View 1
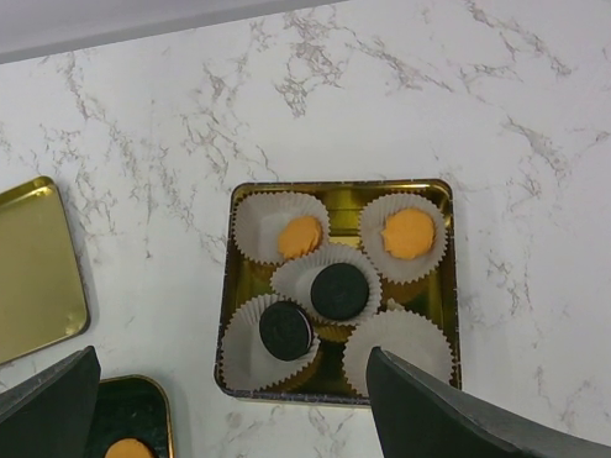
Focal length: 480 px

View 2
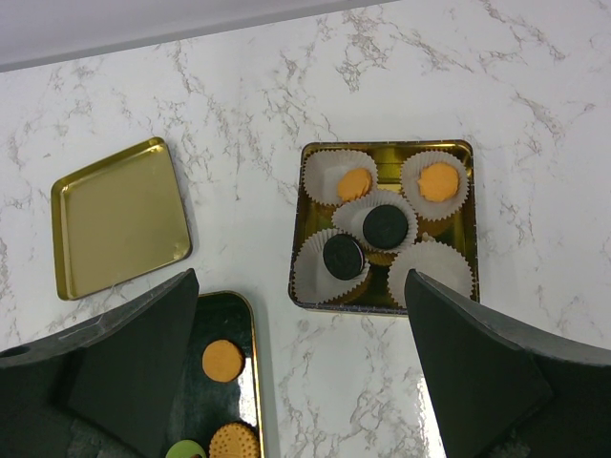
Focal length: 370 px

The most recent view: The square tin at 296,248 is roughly 6.8 inches across.
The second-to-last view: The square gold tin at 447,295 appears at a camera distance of 14.0 inches.
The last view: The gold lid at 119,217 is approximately 6.9 inches in width.
